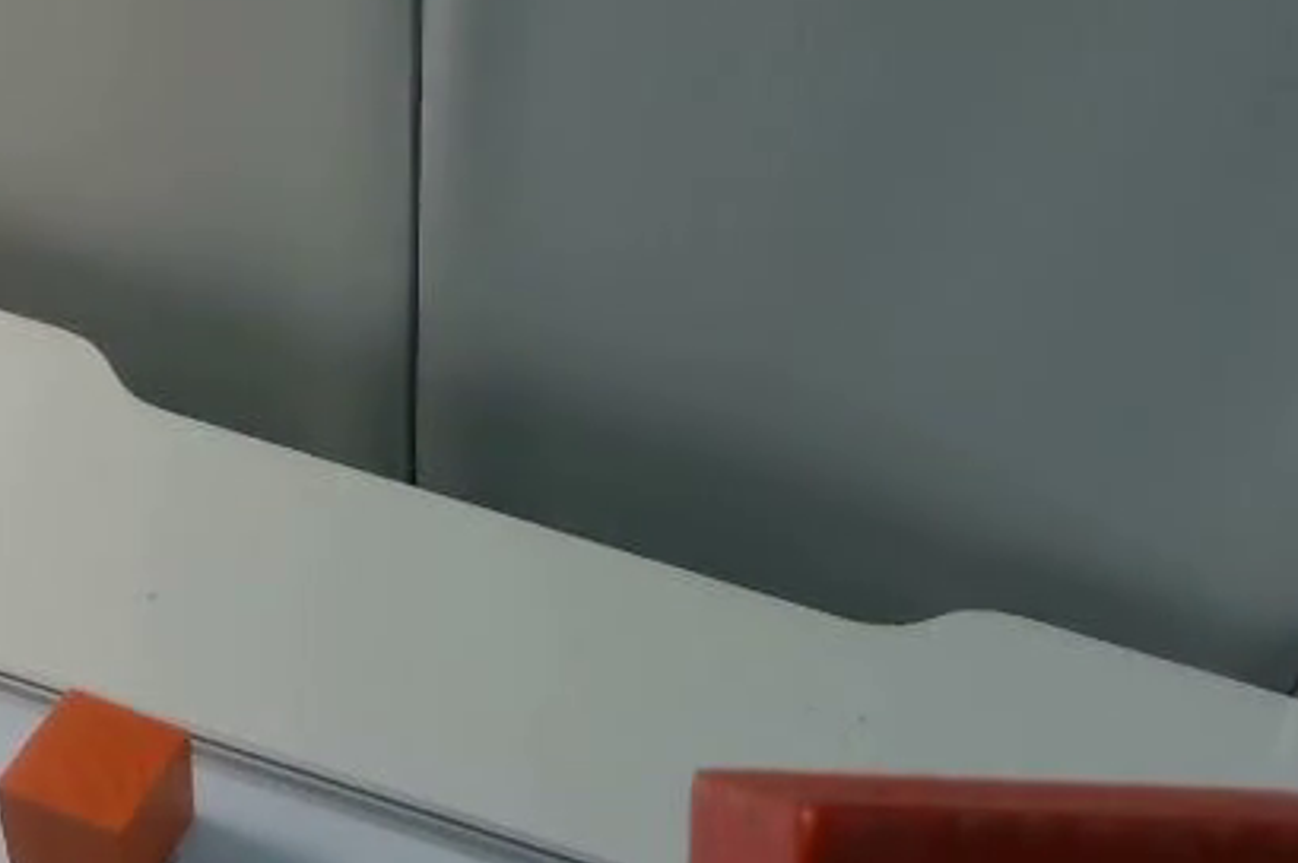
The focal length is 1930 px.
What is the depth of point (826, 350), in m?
0.768
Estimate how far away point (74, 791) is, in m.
0.651
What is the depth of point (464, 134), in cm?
75.9
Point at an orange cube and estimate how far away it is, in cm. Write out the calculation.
Location: (96, 794)
Edge pixels: (6, 767), (183, 830)
Size in the image = √((183 - 6)² + (830 - 767)²) = 188 px
Physical size ≈ 6.8 cm
Depth = focal length × physical size / size in the image = 1930 × 6.8 / 188 = 69.8 cm
